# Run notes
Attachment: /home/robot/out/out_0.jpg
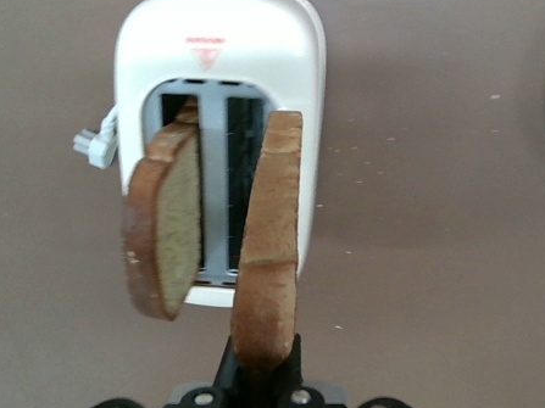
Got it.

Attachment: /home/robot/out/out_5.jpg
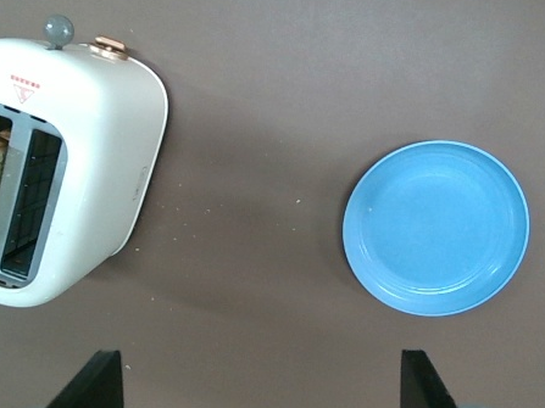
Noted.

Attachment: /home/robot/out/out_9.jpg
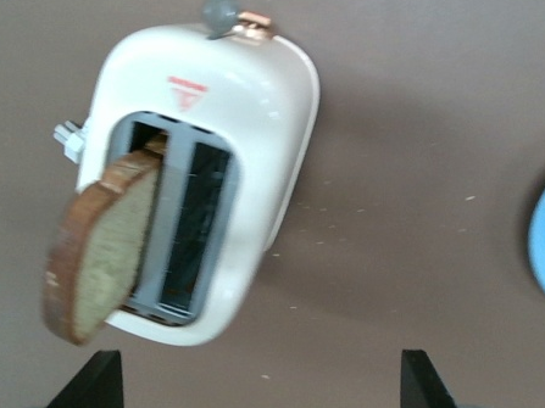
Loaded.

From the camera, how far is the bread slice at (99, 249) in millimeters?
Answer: 264
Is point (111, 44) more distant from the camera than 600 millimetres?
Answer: no
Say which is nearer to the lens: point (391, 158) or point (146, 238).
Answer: point (146, 238)
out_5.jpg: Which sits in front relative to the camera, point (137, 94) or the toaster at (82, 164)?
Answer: toaster at (82, 164)
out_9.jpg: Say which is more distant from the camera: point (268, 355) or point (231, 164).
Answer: point (268, 355)
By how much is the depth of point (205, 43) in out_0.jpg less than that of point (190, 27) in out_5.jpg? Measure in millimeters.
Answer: 227
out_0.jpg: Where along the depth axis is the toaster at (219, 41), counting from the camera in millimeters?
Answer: 273
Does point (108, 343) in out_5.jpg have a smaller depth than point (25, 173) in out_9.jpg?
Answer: no
